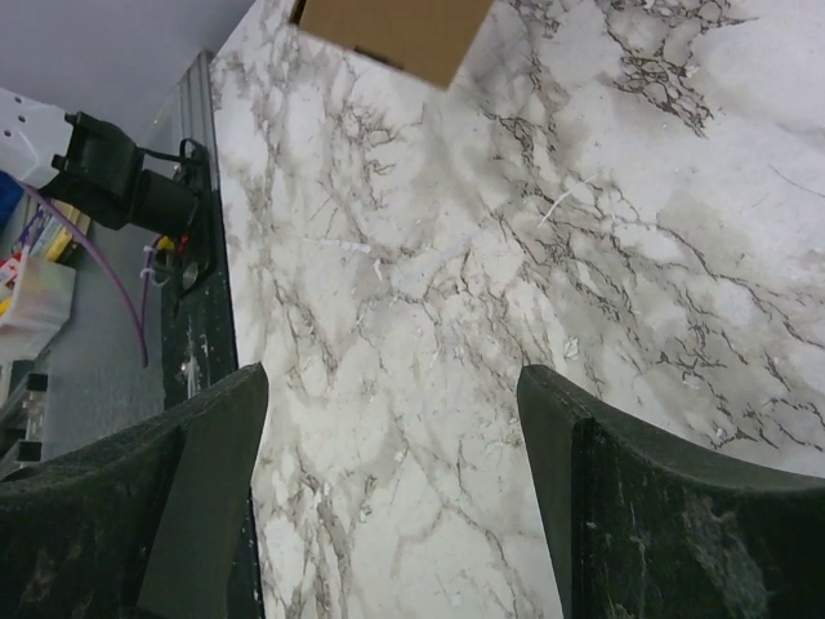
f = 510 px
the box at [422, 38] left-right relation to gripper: right
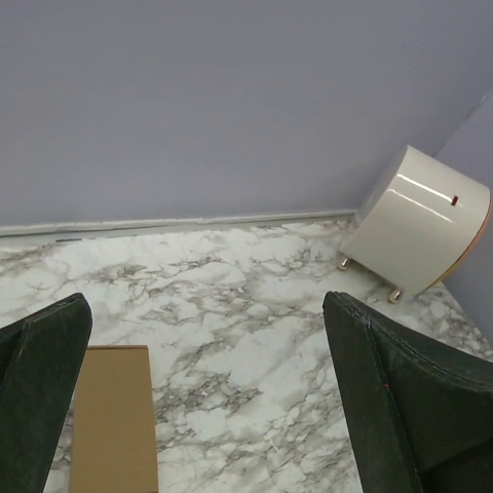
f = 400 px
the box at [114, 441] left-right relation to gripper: left
